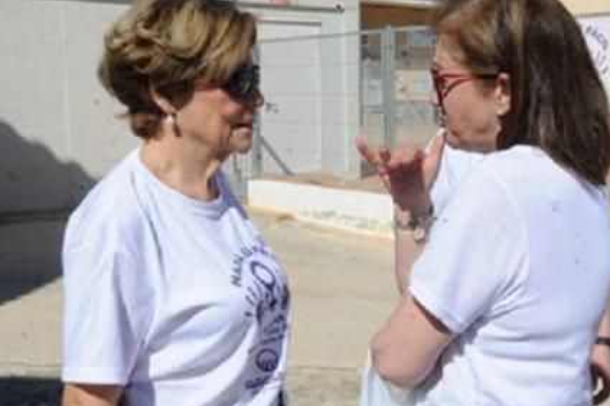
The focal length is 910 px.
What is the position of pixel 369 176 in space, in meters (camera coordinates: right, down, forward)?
(0.84, -0.33, 11.50)

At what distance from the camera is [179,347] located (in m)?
1.64

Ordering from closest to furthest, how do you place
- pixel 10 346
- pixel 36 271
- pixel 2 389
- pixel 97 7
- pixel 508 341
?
1. pixel 508 341
2. pixel 2 389
3. pixel 10 346
4. pixel 36 271
5. pixel 97 7

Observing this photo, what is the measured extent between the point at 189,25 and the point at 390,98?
343 inches

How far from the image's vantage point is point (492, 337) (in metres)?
1.47

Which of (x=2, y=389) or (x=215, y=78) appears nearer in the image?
(x=215, y=78)

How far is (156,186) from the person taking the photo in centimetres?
171

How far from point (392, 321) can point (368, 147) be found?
2.02ft

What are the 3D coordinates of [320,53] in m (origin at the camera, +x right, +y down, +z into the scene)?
(0.26, -2.09, 12.99)

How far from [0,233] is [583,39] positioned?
33.0ft

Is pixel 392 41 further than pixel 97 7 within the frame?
No

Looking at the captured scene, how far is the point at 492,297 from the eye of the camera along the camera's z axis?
4.70 ft

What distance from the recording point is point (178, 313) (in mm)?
1625

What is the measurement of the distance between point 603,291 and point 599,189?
0.19 m

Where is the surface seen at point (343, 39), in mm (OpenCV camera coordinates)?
(557, -2216, 12490)

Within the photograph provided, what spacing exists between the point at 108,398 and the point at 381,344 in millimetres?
464

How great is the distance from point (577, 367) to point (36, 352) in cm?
497

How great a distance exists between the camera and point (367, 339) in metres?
6.12

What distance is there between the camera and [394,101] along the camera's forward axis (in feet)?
33.9

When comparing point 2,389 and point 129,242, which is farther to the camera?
point 2,389

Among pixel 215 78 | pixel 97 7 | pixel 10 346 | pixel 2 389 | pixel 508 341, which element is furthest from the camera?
pixel 97 7

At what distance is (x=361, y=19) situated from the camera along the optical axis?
20.4 metres

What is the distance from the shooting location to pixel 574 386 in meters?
1.55
